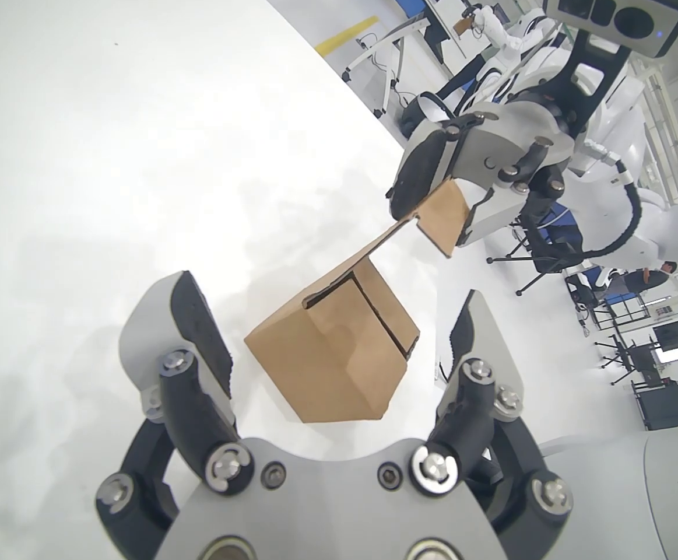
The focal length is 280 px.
the spot at (252, 30) to the spot at (253, 234) depth separation: 13 centimeters
camera range to the spot at (57, 255): 15 centimeters
the spot at (585, 545) depth from viewpoint: 29 centimeters
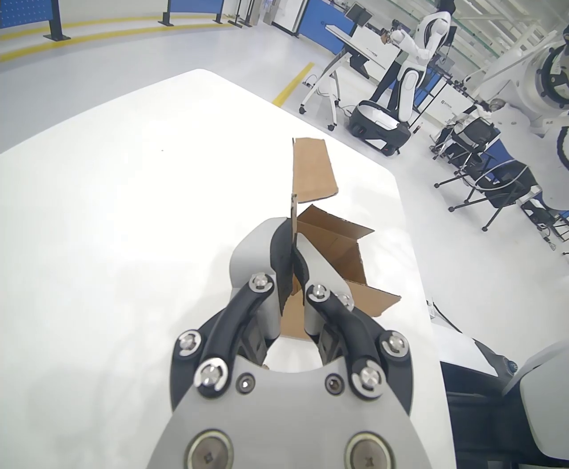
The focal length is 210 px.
the spot at (520, 254) to the spot at (90, 171) depth separation: 230 centimeters
camera range to the spot at (205, 141): 35 centimeters
the spot at (285, 85) depth from viewpoint: 262 centimeters
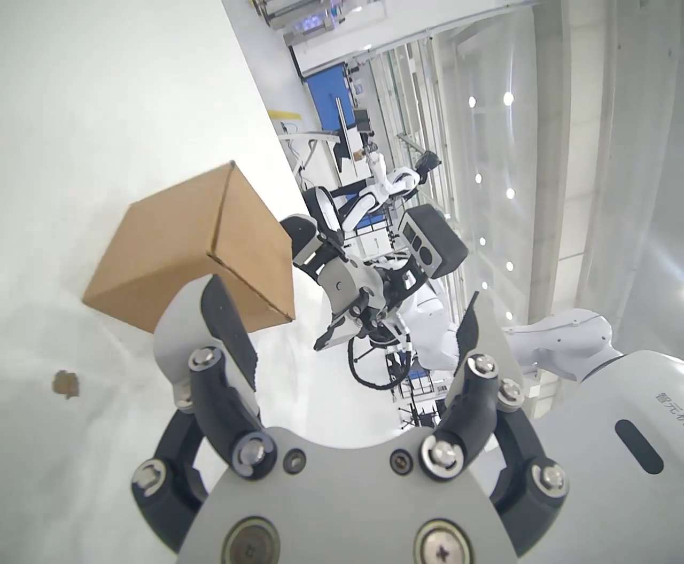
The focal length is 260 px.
camera range to the spot at (222, 176): 15 centimeters
the spot at (329, 556) depth from viewpoint: 4 centimeters
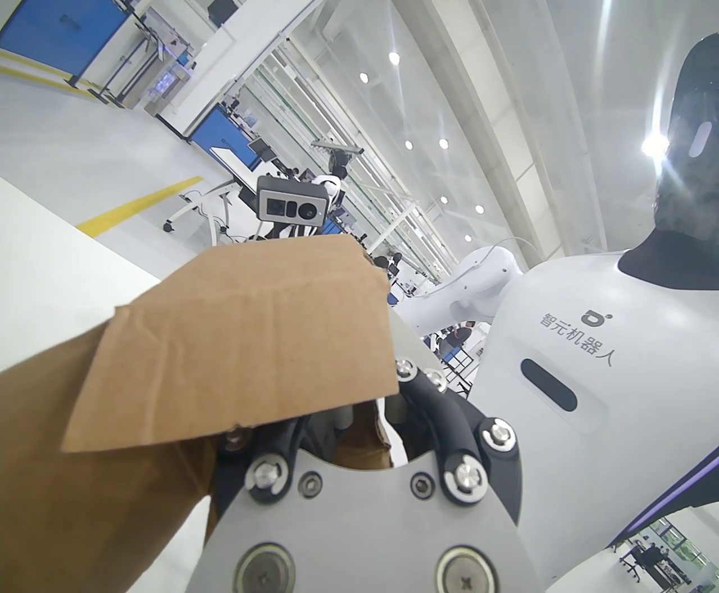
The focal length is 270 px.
camera range to the spot at (353, 220): 591 centimeters
the spot at (154, 115) depth from viewpoint: 423 centimeters
